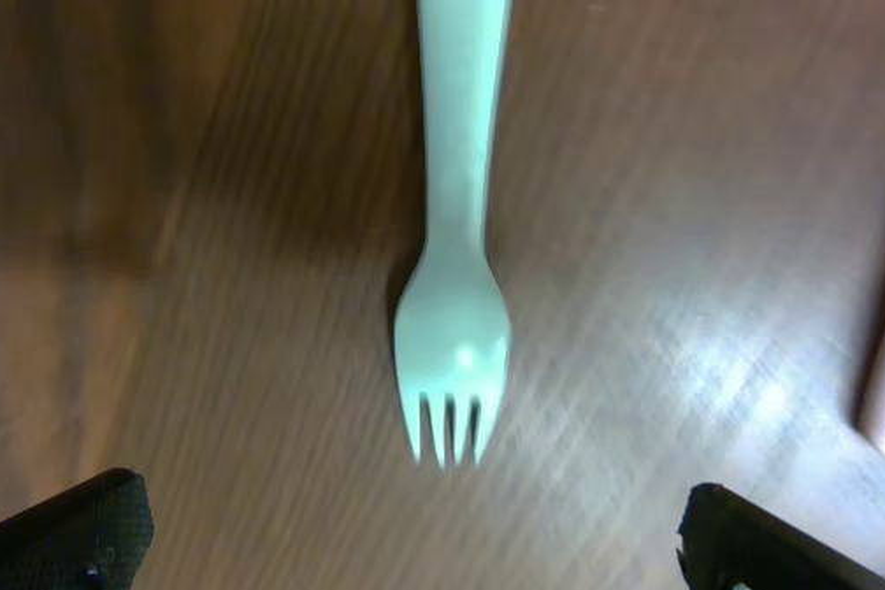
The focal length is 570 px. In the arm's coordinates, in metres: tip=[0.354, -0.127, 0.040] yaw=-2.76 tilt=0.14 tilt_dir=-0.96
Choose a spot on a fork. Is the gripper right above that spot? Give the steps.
Fork: pixel (453, 318)
Spot straight below the gripper: (417, 405)
Error right in the image ≈ 0.007 m
Error up in the image ≈ 0.023 m
Image right, in the arm's axes = (cos(yaw), sin(yaw)) = (cos(-2.76), sin(-2.76)) = (-0.928, -0.372)
Image up, in the arm's axes = (-sin(yaw), cos(yaw)) = (0.372, -0.928)
Move = error right × image right + error up × image up = 0.007 × (-0.928, -0.372) + 0.023 × (0.372, -0.928) = (0.002, -0.024) m
Goal = tip + move = (0.354, -0.127) + (0.002, -0.024) = (0.356, -0.151) m
Distance to move = √(0.002² + (-0.024)²) = 0.024 m
Lined up (within 0.02 m)? 0.024 ≥ 0.02, so no
